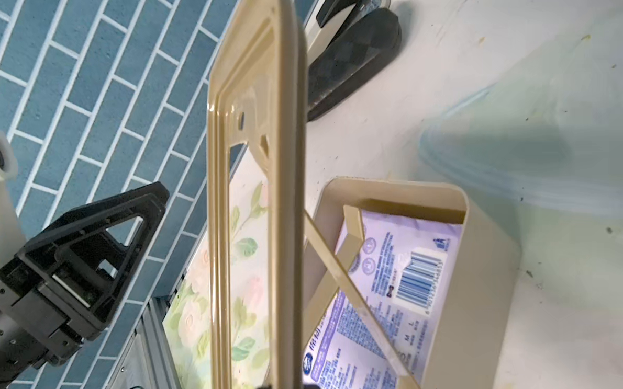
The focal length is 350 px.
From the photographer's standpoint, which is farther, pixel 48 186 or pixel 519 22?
pixel 48 186

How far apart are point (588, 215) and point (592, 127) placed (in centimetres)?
5.8

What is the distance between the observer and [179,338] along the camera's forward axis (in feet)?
1.78

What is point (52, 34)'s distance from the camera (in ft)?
1.48

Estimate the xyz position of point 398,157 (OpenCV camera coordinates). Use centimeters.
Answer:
(8.4, -3.4, 36.0)

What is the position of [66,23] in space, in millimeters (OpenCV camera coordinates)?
(-336, -218, 455)

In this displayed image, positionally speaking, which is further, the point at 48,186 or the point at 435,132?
the point at 48,186

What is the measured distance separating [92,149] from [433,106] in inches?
19.39

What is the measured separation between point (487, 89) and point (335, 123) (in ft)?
0.56

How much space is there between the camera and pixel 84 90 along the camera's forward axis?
49.3 cm

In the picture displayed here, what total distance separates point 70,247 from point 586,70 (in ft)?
1.20

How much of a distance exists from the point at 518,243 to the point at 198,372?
0.42 metres

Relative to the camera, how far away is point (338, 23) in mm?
438

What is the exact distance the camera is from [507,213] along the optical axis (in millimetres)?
275

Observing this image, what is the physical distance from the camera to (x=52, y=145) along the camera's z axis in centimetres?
49.3

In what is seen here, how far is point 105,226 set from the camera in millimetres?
204

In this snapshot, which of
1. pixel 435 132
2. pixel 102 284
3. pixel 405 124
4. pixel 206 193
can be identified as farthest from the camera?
pixel 206 193

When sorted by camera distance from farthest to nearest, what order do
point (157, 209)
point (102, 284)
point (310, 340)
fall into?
point (310, 340)
point (157, 209)
point (102, 284)

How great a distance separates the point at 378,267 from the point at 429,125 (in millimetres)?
161

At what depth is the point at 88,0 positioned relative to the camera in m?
0.46

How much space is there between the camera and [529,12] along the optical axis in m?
0.32

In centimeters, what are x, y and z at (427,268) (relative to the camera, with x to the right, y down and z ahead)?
(7.0, 4.3, 22.5)

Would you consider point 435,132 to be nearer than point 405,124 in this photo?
Yes
